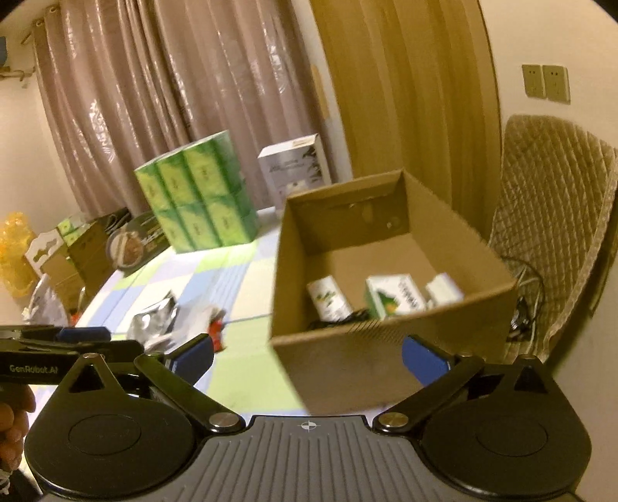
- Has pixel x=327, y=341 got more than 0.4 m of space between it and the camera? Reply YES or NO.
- NO
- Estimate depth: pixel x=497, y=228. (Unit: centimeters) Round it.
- Approximately 70 cm
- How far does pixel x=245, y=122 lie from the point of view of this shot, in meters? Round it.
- Approximately 1.36 m
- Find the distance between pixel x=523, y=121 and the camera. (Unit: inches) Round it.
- Approximately 19 in
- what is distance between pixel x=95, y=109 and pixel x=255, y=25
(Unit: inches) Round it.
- Approximately 42 in
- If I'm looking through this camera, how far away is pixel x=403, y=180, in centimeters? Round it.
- Approximately 45 cm
